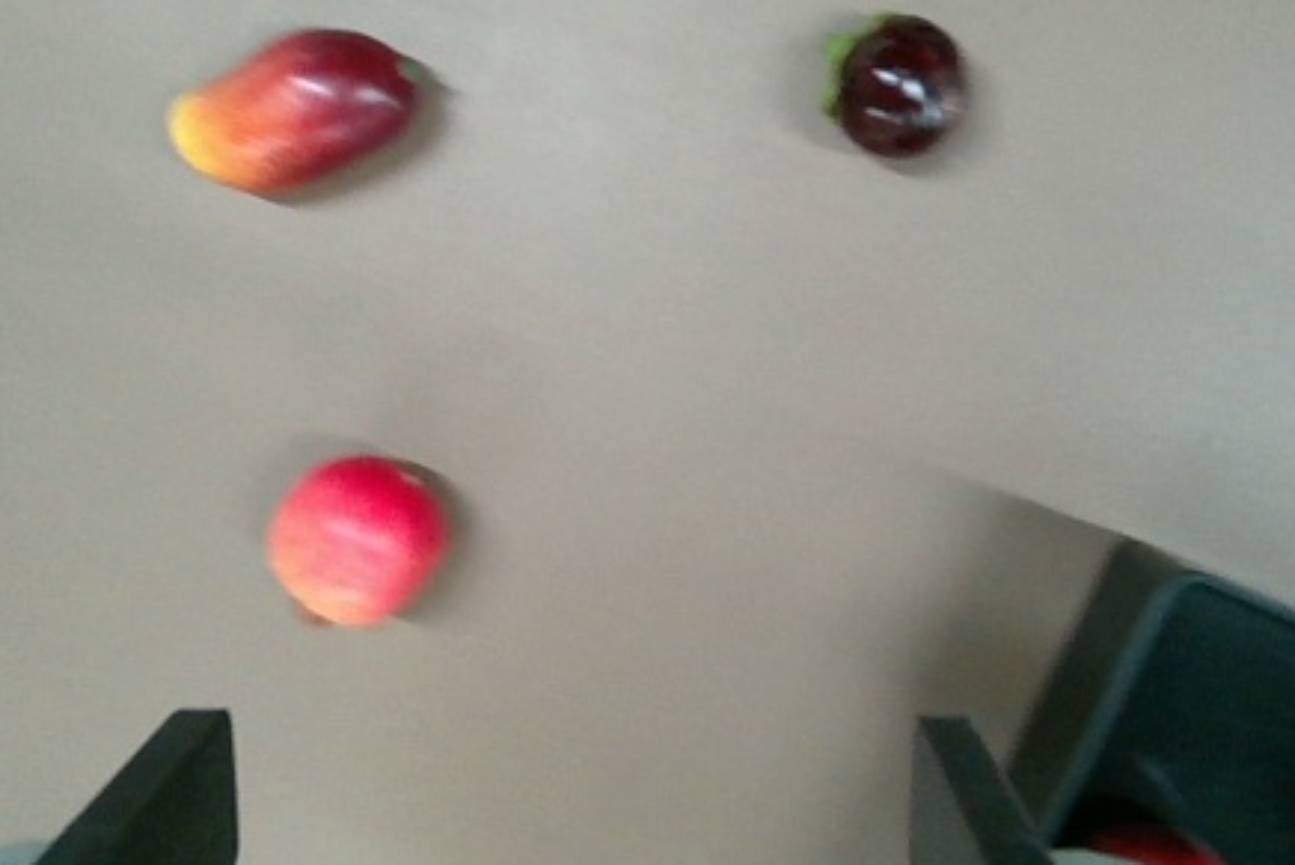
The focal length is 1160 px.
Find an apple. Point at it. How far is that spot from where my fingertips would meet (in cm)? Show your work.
Where the fingertips would meet: at (572, 775), depth ≈ 16.4 cm
Apple: at (354, 536), depth ≈ 52.3 cm
Ahead = object depth - fingertip depth = 52.3 - 16.4 = 35.9 cm
Right of the fingertips ≈ -12.1 cm
Down from the fingertips ≈ 2.7 cm
Straight-line distance = sqrt(ahead^2 + right^2 + down^2) = sqrt(35.9^2 + (-12.1)^2 + 2.7^2) = 38.0 cm
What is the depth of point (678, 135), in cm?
55.2
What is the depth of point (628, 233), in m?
0.559
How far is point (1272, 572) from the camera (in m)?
0.523
